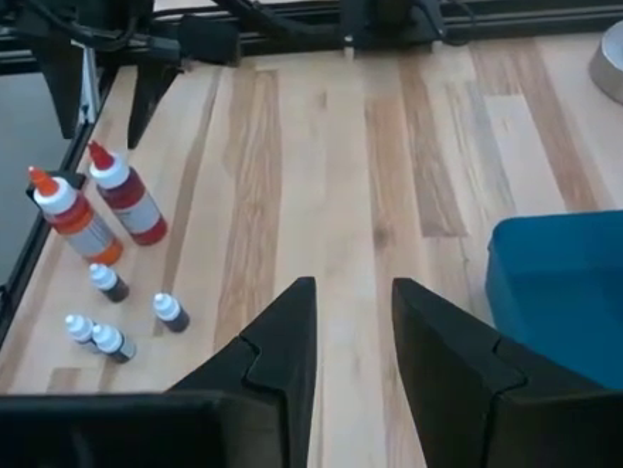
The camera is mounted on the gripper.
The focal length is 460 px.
### position of the small bottle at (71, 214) wrt camera, x right, y down, z forward, units cm?
(-19.1, -0.1, 36.7)

